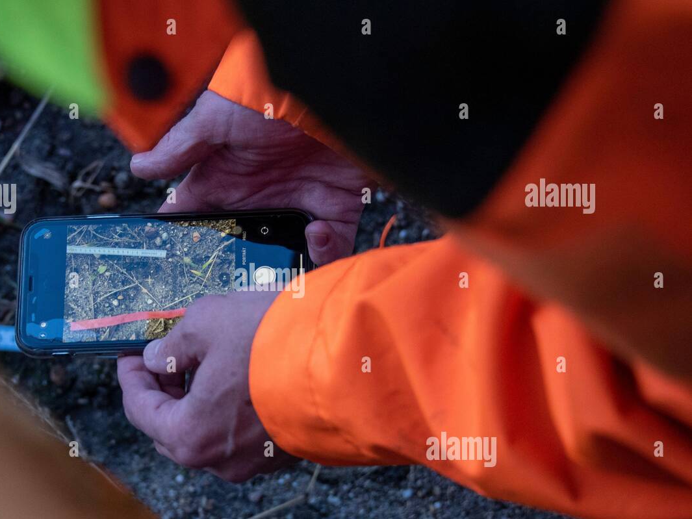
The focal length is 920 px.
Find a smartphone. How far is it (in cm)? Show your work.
Location: (143, 273)
Edges: (17, 303), (303, 235)
Size in the image = √((303 − 17)² + (303 − 235)²) = 294 px
Actual size ≈ 15.5 cm
Depth = focal length × actual size / size in the image = 920 × 15.5 / 294 = 48.5 cm
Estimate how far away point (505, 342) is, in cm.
31.0
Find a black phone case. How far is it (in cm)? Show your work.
Location: (114, 345)
Edges: (15, 332), (303, 211)
Size in the image = √((303 − 15)² + (332 − 211)²) = 312 px
Actual size ≈ 16.4 cm
Depth = focal length × actual size / size in the image = 920 × 16.4 / 312 = 48.4 cm
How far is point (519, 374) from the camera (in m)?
0.312
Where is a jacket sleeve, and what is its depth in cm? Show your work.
Location: (262, 91)
Edges: (223, 54), (348, 154)
Size in the image = √((348 − 223)² + (154 − 54)²) = 160 px
Actual size ≈ 7.9 cm
Depth = focal length × actual size / size in the image = 920 × 7.9 / 160 = 45.4 cm
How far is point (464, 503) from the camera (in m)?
0.561
